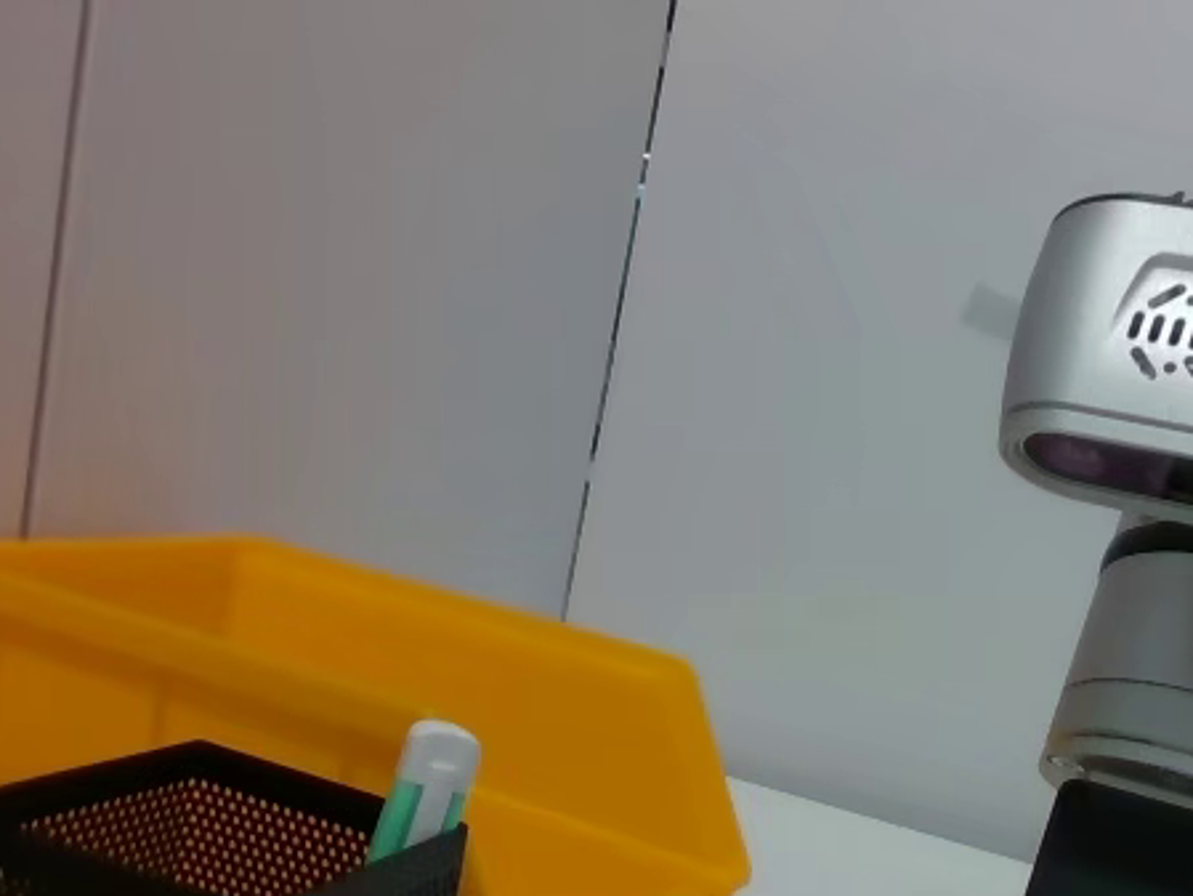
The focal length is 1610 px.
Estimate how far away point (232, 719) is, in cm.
41.8
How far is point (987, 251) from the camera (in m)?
0.80
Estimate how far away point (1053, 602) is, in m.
0.81
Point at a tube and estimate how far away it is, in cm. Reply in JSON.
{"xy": [426, 788], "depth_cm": 33.0}
